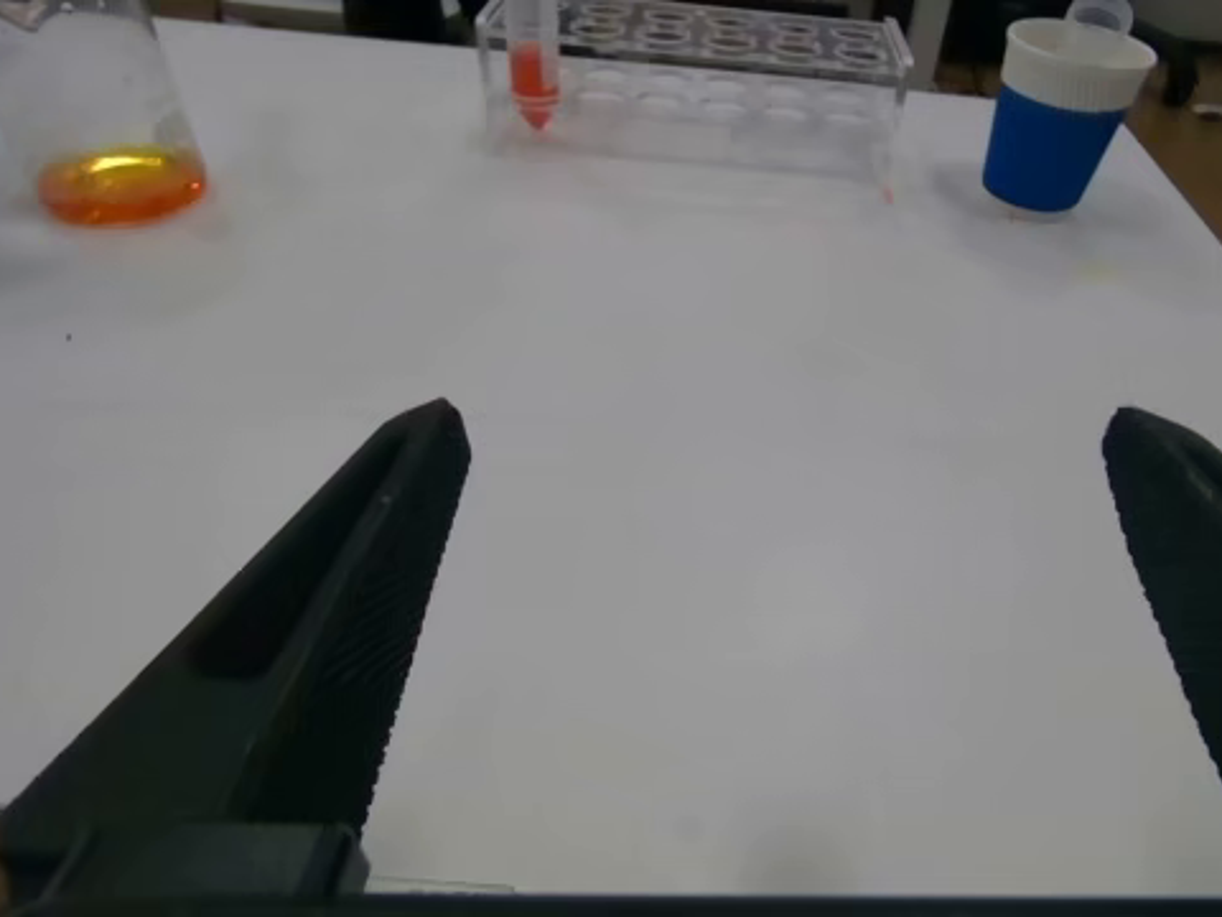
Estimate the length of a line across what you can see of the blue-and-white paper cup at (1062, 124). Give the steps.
Real size ≈ 8.6 cm
Edge pixels: (1041, 214), (1078, 61)
Size in pixels = sqrt((1078 - 1041)^2 + (214 - 61)^2) = 157 px
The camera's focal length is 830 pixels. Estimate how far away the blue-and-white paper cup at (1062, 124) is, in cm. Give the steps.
Depth = focal length * real size / size in pixels = 830 * 8.6 / 157 = 45.5 cm
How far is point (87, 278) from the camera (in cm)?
37.5
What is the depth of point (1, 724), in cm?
22.7
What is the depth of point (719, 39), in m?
0.471
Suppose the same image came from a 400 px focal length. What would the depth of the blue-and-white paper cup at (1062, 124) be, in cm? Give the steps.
Depth = focal length * real size / size in pixels = 400 * 8.6 / 157 = 21.9 cm
